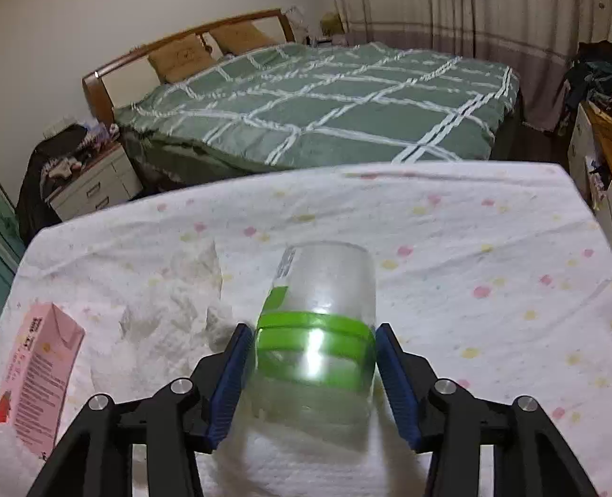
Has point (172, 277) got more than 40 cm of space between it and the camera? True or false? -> false
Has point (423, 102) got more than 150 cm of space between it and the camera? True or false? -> false
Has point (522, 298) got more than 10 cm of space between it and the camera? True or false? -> true
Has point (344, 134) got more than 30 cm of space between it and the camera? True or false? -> true
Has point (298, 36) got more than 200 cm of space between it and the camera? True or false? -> true
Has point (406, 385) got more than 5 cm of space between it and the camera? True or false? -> true
